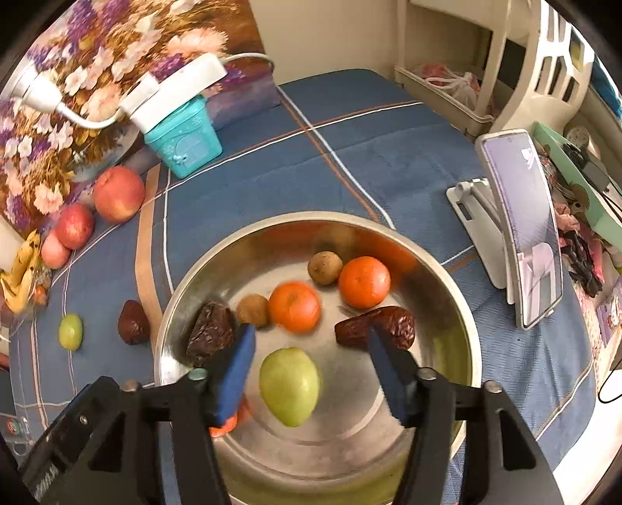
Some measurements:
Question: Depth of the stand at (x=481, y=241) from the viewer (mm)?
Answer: 177

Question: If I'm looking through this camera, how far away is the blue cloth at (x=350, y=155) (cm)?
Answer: 23.5

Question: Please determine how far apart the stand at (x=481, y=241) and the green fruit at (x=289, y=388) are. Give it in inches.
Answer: 7.9

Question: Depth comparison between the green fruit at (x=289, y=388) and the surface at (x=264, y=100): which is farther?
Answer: surface at (x=264, y=100)

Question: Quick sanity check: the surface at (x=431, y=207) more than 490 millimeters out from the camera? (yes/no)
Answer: No

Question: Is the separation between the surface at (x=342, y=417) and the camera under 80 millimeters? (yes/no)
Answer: No

